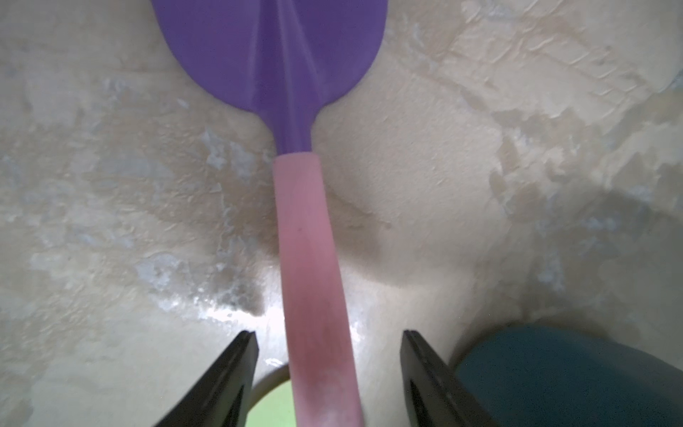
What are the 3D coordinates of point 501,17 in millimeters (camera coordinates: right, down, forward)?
(65, -67, 90)

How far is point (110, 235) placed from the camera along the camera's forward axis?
87mm

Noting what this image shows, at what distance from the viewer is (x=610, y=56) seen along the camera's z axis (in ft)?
0.327

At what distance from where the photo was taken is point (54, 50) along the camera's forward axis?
0.073 metres

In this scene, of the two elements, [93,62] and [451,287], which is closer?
[93,62]

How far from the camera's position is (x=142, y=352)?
0.100 metres

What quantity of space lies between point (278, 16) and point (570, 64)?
0.117 meters

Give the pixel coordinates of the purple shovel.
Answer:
(296, 199)

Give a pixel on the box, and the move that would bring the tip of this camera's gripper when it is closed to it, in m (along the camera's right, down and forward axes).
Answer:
(555, 373), offset (0.088, 0.010, -0.002)

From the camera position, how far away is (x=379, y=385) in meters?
0.124

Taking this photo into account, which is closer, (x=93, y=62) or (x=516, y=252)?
(x=93, y=62)

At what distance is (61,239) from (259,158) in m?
0.076

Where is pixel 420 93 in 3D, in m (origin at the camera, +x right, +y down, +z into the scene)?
(0.035, -0.041, 0.092)

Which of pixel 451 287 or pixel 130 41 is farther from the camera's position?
pixel 451 287

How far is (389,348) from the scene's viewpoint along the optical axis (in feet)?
0.390

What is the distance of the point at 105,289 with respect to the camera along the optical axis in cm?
9.2

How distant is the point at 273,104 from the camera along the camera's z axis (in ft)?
0.261

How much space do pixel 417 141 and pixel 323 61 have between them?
4.6 centimetres

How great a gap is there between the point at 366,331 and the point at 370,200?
2.38 inches
